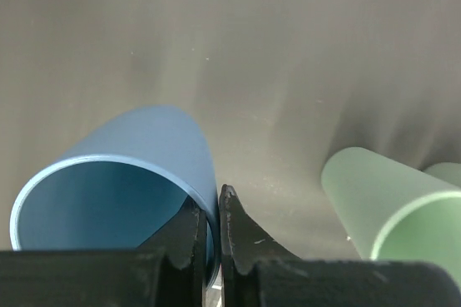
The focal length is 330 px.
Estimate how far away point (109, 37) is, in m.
0.273
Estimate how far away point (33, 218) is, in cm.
12.2
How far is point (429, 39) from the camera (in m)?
0.286
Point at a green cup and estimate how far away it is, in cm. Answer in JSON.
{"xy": [401, 213], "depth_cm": 19.6}
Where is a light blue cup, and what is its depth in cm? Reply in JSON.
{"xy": [118, 185], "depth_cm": 18.3}
